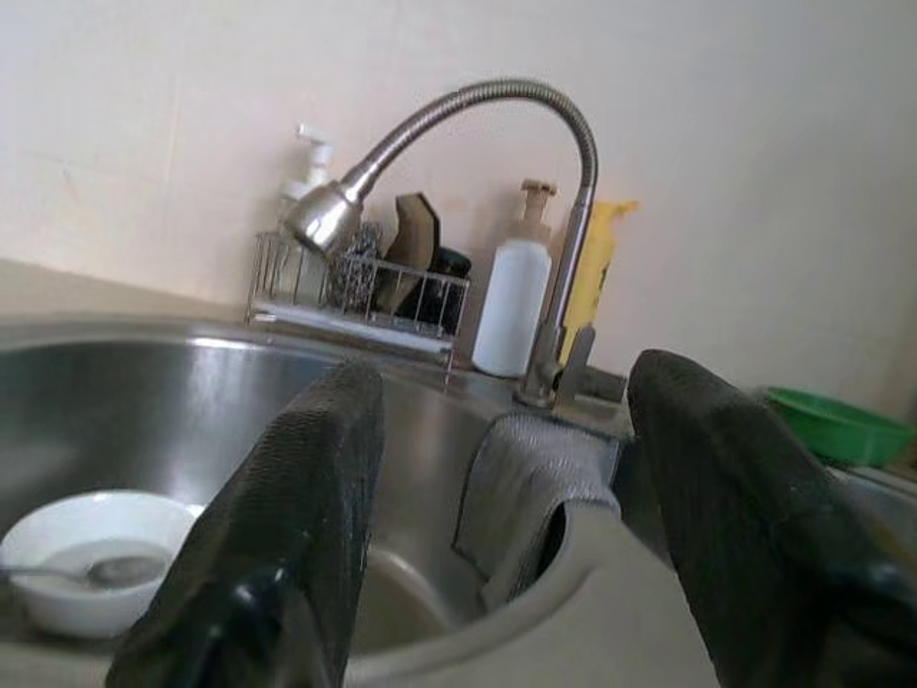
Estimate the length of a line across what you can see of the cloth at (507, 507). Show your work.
Actual span ≈ 14.8 cm
Endpoints: (454, 551), (597, 434)
Apparent span = sqrt((597 - 454)^2 + (551 - 434)^2) = 185 px
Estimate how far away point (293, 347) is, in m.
0.516
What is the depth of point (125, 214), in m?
0.584
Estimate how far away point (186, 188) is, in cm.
58.3
